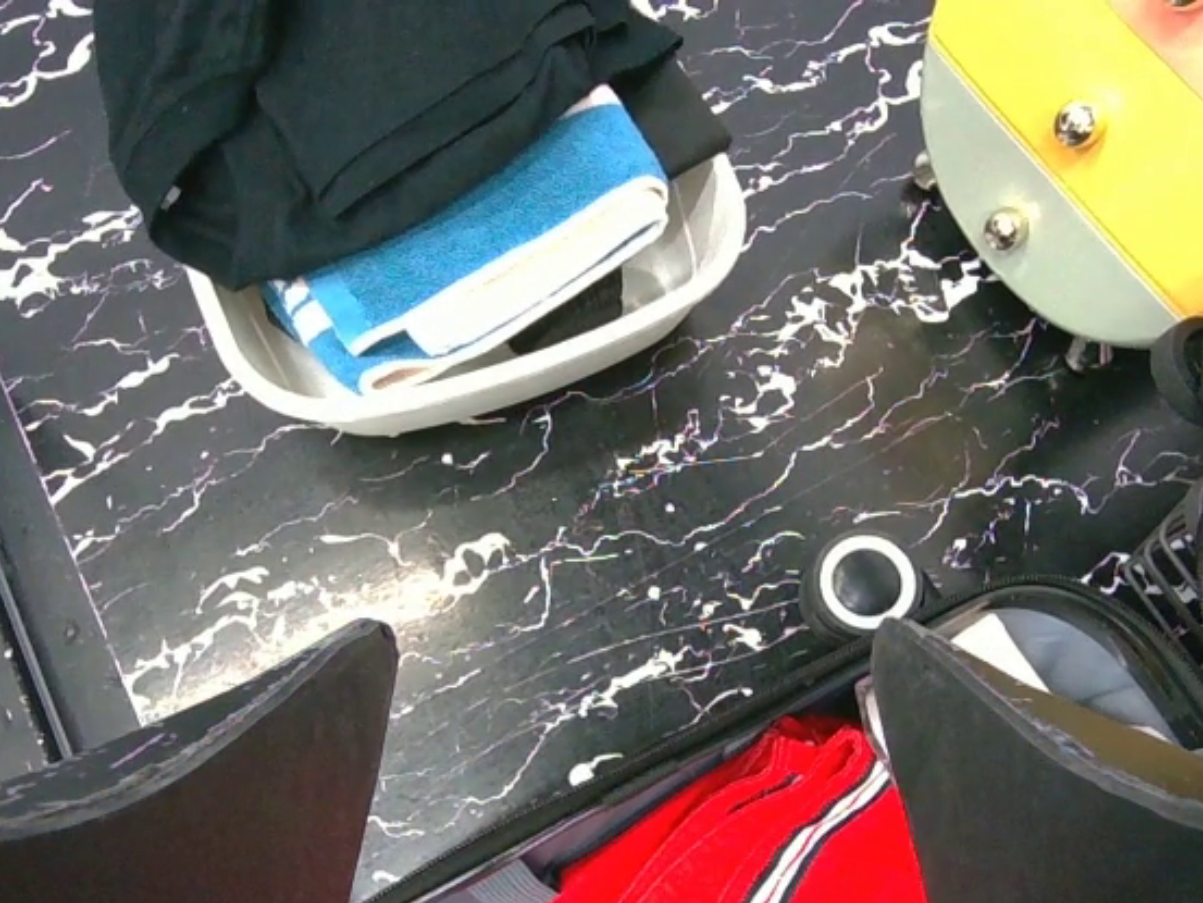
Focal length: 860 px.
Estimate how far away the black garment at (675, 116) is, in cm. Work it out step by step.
True size ~ 5.6 cm
Edges: (648, 72), (703, 161)
Size in pixels = sqrt((703 - 648)**2 + (161 - 72)**2) = 105 px
Distance = focal length * true size / size in pixels = 860 * 5.6 / 105 = 45.9 cm
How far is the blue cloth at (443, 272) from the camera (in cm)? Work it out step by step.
True size ~ 18.4 cm
Edges: (311, 348), (652, 154)
Size in pixels = sqrt((652 - 311)**2 + (348 - 154)**2) = 392 px
Distance = focal length * true size / size in pixels = 860 * 18.4 / 392 = 40.4 cm
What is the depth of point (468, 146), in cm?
38.2
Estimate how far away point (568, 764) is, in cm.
42.4
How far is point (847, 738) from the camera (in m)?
0.329
